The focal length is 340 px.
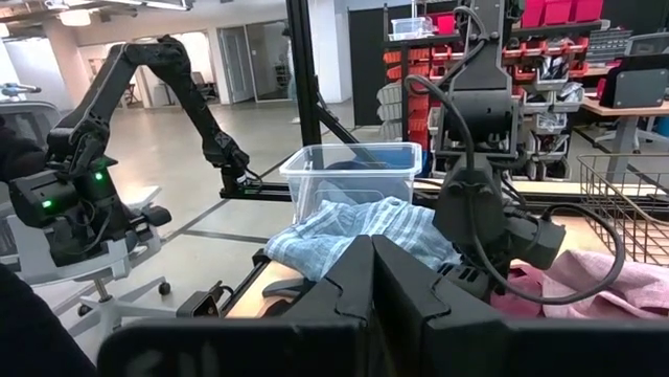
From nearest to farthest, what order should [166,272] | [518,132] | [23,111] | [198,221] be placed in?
[518,132]
[23,111]
[166,272]
[198,221]

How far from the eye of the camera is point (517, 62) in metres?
2.06

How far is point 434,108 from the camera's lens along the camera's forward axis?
8.041 feet

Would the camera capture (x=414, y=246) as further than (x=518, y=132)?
Yes

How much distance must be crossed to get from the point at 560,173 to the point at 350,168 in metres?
2.00

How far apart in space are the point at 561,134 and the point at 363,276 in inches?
96.75

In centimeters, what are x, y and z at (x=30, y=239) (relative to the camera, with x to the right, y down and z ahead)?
(-105.8, 17.0, 115.6)

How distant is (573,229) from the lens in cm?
62.2

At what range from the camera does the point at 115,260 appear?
1269 mm

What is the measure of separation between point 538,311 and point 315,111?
54.5cm

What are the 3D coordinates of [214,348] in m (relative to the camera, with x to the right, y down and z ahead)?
(-0.012, 0.016, 0.034)

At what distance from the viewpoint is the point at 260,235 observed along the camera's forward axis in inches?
95.69

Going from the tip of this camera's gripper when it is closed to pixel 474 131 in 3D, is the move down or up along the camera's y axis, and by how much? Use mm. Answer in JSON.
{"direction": "up", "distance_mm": 79}

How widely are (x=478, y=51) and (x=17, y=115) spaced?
4.468 feet

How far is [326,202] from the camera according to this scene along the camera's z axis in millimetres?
593

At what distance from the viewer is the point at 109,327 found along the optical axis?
152.7 centimetres

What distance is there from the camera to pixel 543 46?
6.405 ft

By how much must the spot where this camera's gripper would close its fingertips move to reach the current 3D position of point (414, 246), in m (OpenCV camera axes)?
(0.104, 0.064, 0.382)

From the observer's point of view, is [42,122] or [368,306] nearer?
[368,306]

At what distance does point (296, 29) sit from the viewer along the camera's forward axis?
26.92 inches

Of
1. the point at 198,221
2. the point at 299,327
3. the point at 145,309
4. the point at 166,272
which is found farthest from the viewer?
the point at 198,221

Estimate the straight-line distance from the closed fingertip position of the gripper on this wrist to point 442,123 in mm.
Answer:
290

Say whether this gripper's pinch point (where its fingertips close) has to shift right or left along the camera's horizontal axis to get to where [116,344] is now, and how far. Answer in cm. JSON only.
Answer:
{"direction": "left", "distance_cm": 3.3}

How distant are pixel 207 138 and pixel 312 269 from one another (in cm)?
51.9

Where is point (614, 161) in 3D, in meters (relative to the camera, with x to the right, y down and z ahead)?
(1.894, -0.193, 2.268)

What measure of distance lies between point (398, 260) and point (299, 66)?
0.69 metres

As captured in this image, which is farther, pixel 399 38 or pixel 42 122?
pixel 399 38
